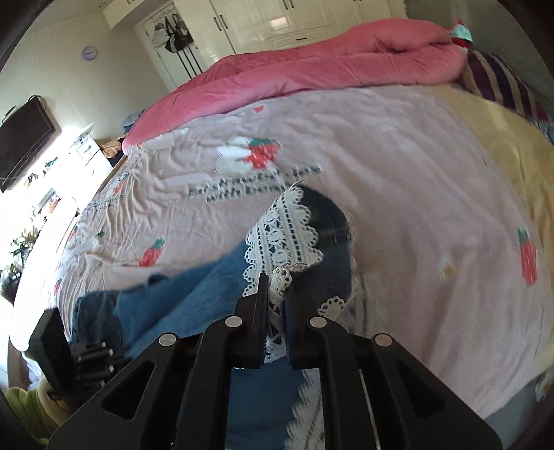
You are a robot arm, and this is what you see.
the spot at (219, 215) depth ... 32.7 centimetres
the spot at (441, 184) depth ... 21.0 centimetres
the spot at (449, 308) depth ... 13.5 centimetres
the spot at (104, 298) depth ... 26.6 centimetres
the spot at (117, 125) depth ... 177.2 centimetres
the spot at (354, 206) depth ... 24.7 centimetres
